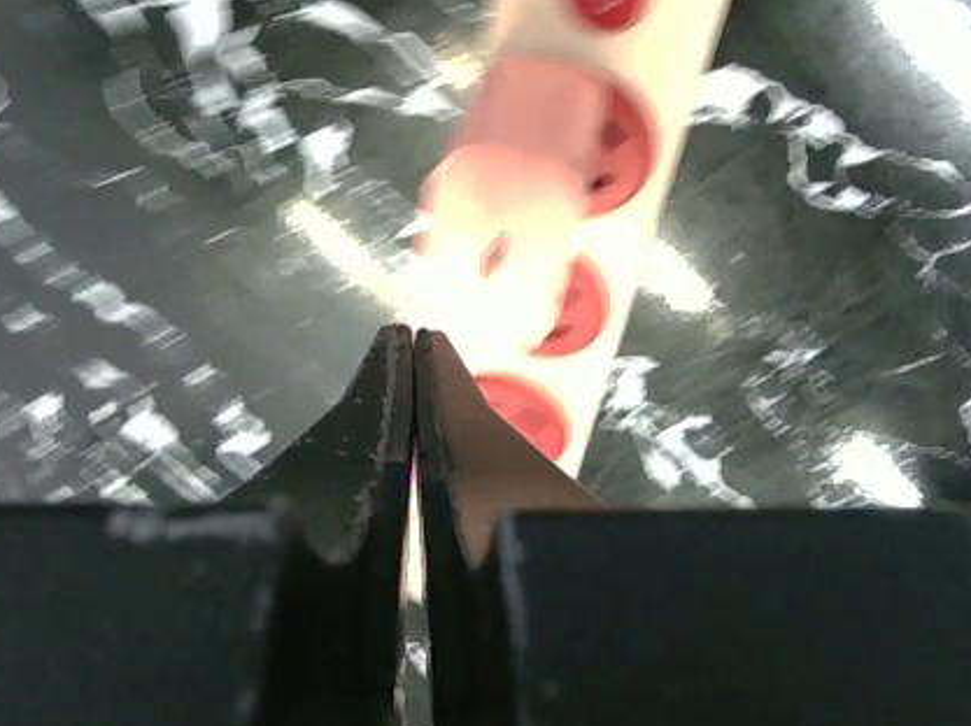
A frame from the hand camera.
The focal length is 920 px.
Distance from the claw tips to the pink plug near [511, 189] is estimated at 4 cm.
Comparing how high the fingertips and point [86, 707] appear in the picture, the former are higher.
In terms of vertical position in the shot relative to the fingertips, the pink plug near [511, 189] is further up.
